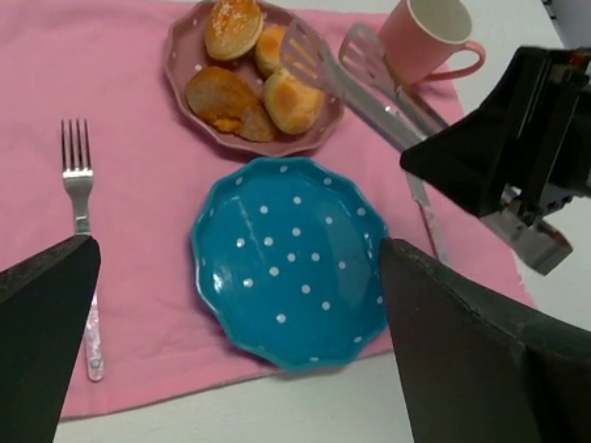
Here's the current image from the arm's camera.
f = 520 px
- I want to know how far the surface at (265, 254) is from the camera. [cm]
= 46.7
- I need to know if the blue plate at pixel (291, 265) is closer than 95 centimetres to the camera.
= yes
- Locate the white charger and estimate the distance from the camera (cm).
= not visible
